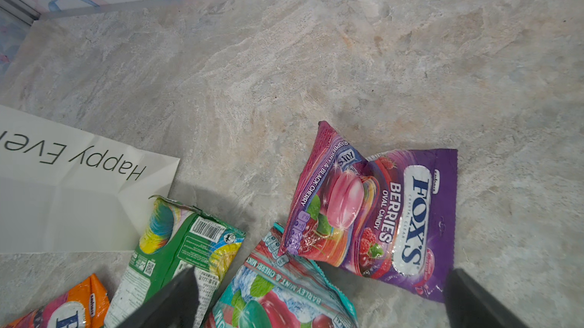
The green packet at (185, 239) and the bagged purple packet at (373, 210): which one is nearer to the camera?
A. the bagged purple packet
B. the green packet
A. the bagged purple packet
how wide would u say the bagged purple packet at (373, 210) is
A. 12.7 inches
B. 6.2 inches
B. 6.2 inches
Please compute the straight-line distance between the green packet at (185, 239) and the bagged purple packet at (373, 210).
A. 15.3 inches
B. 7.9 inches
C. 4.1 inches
B. 7.9 inches
